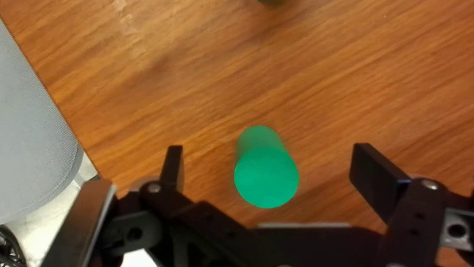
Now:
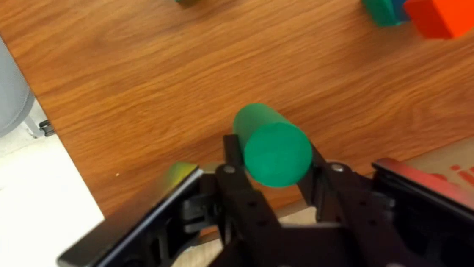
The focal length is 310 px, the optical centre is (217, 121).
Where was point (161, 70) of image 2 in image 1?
[245, 97]
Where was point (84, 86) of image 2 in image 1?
[144, 130]
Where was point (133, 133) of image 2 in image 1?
[213, 187]
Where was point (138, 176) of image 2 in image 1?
hidden
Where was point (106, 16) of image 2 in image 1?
[167, 34]
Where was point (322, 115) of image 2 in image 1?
out of view
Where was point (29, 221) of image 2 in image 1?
out of view
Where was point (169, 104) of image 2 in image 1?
hidden
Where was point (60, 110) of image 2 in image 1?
[116, 166]
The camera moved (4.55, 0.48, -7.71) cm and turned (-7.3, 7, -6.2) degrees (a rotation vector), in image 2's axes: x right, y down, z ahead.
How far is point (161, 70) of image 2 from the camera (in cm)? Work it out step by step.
In image 1: (245, 97)
Lens distortion: small
Corrected for the turn = (245, 97) rotated by (7.3, -7, 6.2) degrees = (212, 58)
Shift in x = 212 − 161 = 51 px
Pixels from centre = 212 − 217 = -5 px
Depth = (focal length × move right − pixels from centre × move ahead) / shift = (310 × 4.55 − (-5) × (-7.71)) / 51 = (1410.5 − 38.55) / 51 = 1371.95 / 51 = 26.9 cm
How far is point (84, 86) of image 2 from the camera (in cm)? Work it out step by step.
In image 1: (144, 130)
Lens distortion: small
Corrected for the turn = (144, 130) rotated by (7.3, -7, 6.2) degrees = (104, 80)
Shift in x = 104 − 84 = 20 px
Pixels from centre = 104 − 217 = -113 px
Depth = (focal length × move right − pixels from centre × move ahead) / shift = (310 × 4.55 − (-113) × (-7.71)) / 20 = (1410.5 − 871.23) / 20 = 539.27 / 20 = 27.0 cm
